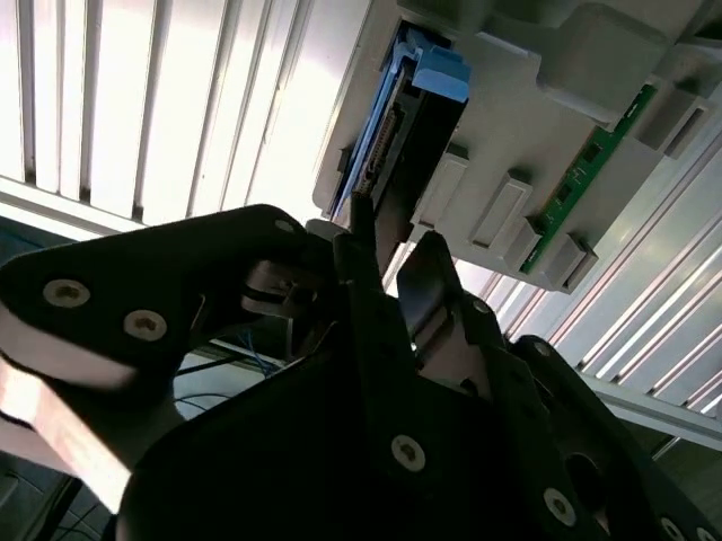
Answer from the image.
Measured from the camera, the closer of point column 166, row 49 and point column 575, row 384 is point column 575, row 384.
In camera coordinates, point column 76, row 83 has a depth of 11.5 inches.
Given point column 405, row 293 and point column 170, row 347, the farther one from the lens is point column 405, row 293.
The distance between the lens and point column 340, row 81 is 11.1 inches.
Point column 248, row 129 appears at a camera distance of 12.0 inches.
